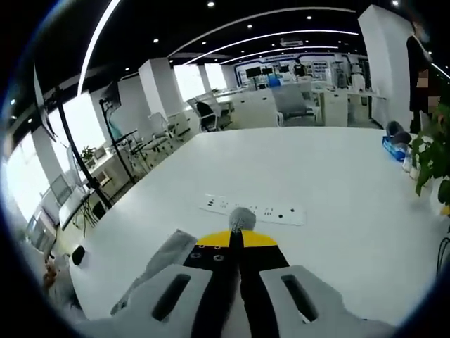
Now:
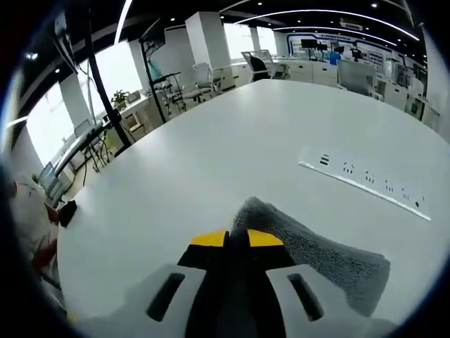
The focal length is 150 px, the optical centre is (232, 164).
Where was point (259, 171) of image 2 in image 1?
[177, 215]
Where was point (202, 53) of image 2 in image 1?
[156, 102]
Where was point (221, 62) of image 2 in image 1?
[174, 107]
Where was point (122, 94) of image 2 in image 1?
[89, 150]
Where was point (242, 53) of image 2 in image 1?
[189, 101]
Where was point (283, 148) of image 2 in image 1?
[191, 200]
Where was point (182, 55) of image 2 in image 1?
[138, 105]
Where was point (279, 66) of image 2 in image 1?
[224, 105]
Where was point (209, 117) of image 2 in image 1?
[157, 183]
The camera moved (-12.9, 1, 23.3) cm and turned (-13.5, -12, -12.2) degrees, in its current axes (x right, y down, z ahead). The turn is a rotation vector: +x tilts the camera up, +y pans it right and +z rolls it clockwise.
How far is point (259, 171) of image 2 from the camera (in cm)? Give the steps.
Match in image 1: (177, 215)
Lens distortion: too large to triangulate
Estimated depth ≈ 21.6 cm
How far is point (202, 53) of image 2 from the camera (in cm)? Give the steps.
Match in image 1: (156, 102)
Lens distortion: too large to triangulate
Estimated depth ≈ 314.4 cm
